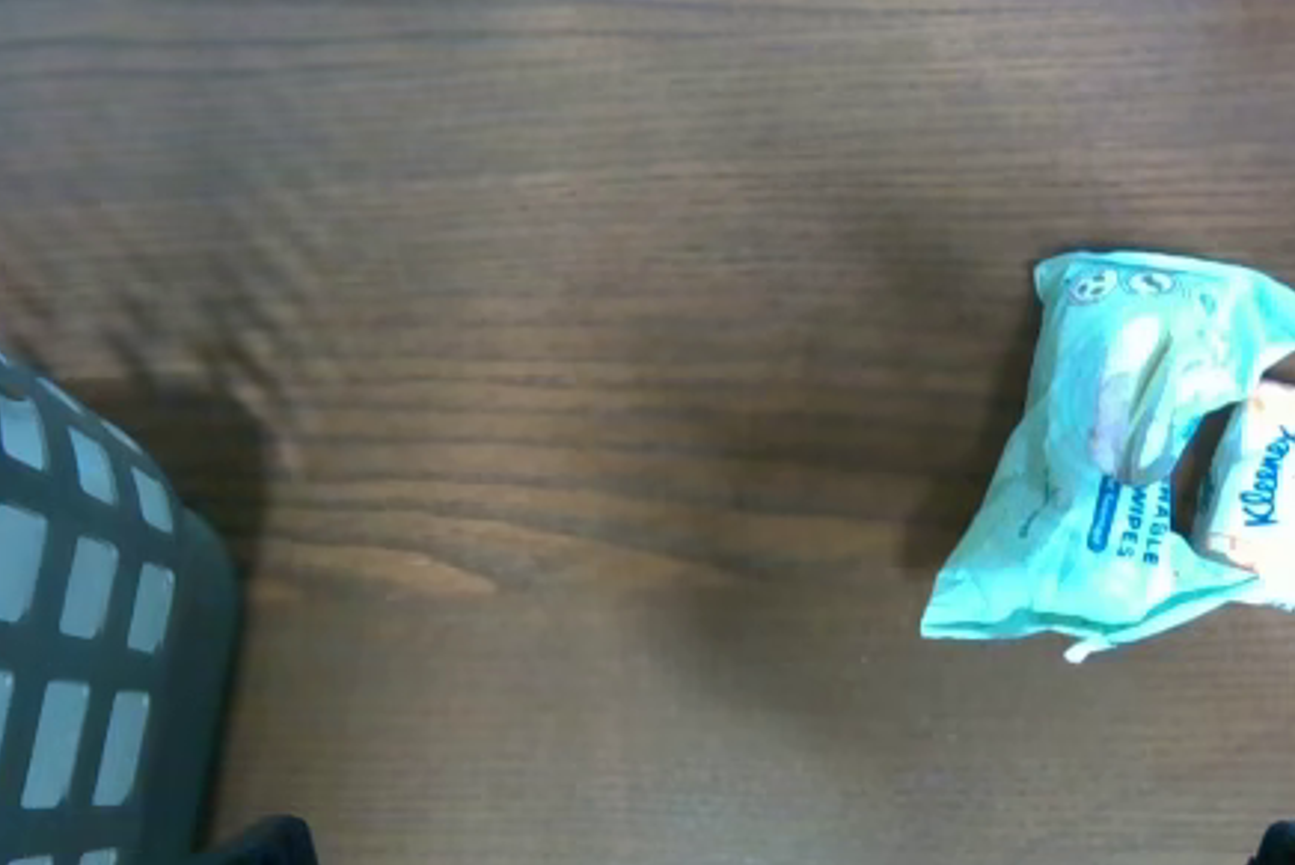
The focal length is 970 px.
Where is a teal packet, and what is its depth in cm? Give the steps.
Position in the image: (1165, 334)
Edge pixels: (1073, 659), (1176, 259)
Size in pixels = sqrt((1176 - 1073)^2 + (659 - 259)^2) = 413 px
True size: about 10.9 cm
Distance from the camera = focal length * true size / size in pixels = 970 * 10.9 / 413 = 25.6 cm
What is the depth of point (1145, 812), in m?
0.251
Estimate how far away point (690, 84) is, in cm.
31.9
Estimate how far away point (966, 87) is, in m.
0.310
